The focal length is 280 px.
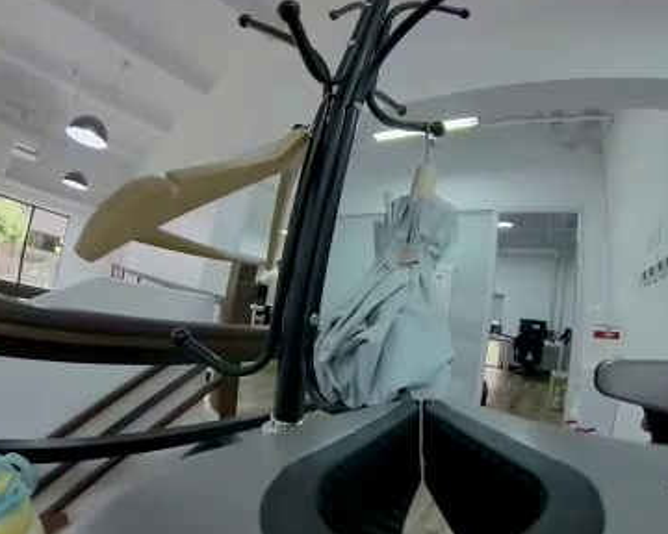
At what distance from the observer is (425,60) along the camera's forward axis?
1.314 m

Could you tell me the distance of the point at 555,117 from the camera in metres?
2.000

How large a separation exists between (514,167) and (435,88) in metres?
1.993

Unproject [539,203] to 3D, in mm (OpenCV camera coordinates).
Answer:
(2092, -700, 2354)

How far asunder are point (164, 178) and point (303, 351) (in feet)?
0.648

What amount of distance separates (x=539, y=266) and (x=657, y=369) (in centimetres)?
395.0

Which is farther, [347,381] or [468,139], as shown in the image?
[468,139]

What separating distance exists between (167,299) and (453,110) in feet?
6.672

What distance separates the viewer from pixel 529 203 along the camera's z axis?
241.8 centimetres

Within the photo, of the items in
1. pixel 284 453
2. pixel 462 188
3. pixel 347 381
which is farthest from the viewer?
pixel 462 188

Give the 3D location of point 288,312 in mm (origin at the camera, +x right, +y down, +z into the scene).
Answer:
(-46, 45, 288)

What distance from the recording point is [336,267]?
3.931 m

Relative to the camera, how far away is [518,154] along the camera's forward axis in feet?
8.356

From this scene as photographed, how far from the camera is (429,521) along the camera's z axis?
1.121 m

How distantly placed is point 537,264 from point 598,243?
4.025 feet

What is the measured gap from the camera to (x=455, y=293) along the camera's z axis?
2863 millimetres

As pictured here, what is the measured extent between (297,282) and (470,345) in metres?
2.918

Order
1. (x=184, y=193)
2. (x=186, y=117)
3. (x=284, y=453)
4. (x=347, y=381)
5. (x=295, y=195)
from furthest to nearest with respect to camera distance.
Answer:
(x=186, y=117), (x=295, y=195), (x=347, y=381), (x=184, y=193), (x=284, y=453)

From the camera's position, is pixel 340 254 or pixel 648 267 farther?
pixel 340 254

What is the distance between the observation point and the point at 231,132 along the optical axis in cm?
269.4

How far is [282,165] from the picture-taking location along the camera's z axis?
0.275 meters

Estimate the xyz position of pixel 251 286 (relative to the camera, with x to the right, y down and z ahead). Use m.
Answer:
(-0.645, 0.149, 2.251)

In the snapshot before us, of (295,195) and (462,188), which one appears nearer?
(295,195)
